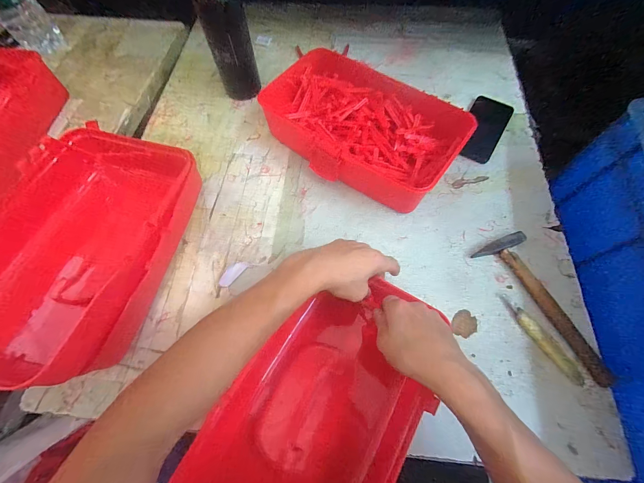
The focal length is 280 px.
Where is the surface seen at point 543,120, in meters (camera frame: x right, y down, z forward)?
(0.543, -0.296, 0.689)

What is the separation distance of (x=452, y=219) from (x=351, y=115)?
0.27 m

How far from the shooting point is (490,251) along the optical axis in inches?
17.79

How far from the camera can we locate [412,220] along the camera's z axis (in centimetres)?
48.9

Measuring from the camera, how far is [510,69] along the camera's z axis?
0.66m

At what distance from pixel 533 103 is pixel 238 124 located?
721mm

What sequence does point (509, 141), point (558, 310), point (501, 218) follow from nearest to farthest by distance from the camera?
point (558, 310) → point (501, 218) → point (509, 141)

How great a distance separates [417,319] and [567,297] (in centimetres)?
30.1

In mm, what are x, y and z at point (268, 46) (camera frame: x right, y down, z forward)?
(-135, -491, 710)

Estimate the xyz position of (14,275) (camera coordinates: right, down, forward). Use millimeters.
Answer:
(-430, 48, 394)

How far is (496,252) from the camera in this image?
45.3cm

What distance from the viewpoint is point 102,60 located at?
2.178 feet

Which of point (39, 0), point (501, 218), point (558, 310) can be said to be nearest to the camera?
point (558, 310)

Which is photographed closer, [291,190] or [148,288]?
[148,288]

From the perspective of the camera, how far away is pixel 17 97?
1.707 feet

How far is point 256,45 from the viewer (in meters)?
0.71

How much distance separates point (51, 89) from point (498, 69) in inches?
38.29

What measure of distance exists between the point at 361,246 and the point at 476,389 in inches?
7.27

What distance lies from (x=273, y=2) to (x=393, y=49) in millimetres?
346

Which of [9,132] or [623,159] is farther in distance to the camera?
[9,132]

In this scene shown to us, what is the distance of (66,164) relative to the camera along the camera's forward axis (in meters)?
0.44

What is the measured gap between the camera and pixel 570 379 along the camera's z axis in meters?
0.38

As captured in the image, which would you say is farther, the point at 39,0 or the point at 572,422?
the point at 39,0
